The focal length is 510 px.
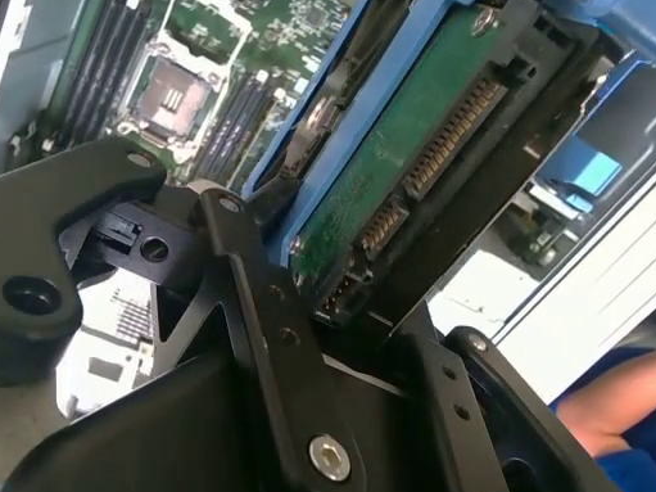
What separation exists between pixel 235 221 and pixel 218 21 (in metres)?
0.364

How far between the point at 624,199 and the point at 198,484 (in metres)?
0.382

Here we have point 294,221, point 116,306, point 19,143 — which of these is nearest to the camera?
point 294,221

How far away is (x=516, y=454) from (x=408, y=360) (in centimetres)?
2.9

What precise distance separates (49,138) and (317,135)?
1.269ft

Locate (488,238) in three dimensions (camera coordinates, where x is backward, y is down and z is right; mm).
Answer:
(-407, -6, 125)

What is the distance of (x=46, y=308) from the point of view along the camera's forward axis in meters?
0.069

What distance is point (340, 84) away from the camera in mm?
159

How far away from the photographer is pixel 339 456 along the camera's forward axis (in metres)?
0.068

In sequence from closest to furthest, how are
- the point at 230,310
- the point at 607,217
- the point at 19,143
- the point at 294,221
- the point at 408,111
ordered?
the point at 230,310, the point at 408,111, the point at 294,221, the point at 607,217, the point at 19,143

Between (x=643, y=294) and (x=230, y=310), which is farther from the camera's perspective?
(x=643, y=294)

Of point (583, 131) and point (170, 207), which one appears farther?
point (583, 131)

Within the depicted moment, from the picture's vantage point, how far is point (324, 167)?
5.25 inches

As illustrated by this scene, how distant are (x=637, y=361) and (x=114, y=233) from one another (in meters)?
1.056

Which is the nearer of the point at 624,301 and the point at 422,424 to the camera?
the point at 422,424

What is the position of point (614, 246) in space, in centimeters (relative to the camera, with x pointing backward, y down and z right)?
(-59.8, 0.0, 32.7)

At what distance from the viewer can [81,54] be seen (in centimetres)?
41.8

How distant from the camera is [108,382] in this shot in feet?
2.035

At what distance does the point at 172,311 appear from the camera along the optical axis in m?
0.107

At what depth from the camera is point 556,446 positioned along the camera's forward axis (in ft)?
0.328

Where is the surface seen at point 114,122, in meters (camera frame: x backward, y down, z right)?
(-0.451, -0.113, -0.195)

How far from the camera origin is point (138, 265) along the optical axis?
105 mm
